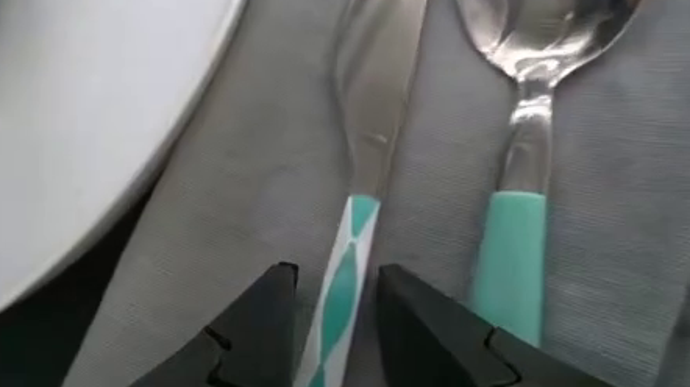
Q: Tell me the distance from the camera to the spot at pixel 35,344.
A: 123 millimeters.
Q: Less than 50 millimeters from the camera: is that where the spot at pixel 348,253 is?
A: No.
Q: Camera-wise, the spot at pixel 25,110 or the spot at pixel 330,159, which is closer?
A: The spot at pixel 330,159.
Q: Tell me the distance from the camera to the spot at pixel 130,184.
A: 122 millimeters.
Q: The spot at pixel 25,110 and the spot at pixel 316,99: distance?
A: 86 millimeters.
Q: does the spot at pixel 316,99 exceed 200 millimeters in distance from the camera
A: No.
